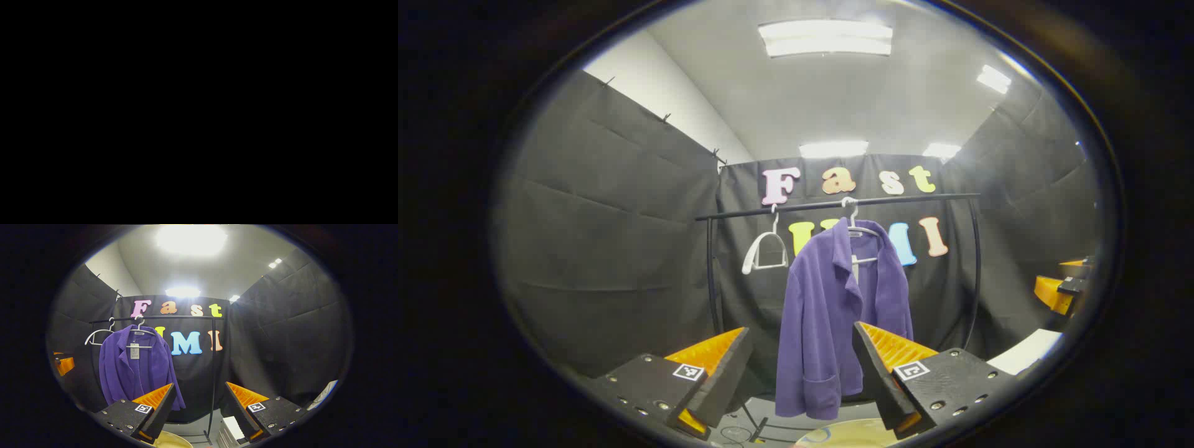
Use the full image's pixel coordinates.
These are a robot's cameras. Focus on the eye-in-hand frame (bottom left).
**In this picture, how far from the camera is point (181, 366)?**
It's about 1.084 m away.

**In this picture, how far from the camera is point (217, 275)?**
It's about 2.206 m away.

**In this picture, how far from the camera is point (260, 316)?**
It's about 0.716 m away.

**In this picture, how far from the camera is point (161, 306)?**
It's about 1.267 m away.

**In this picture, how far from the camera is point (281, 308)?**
It's about 0.475 m away.

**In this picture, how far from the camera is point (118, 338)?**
It's about 0.361 m away.

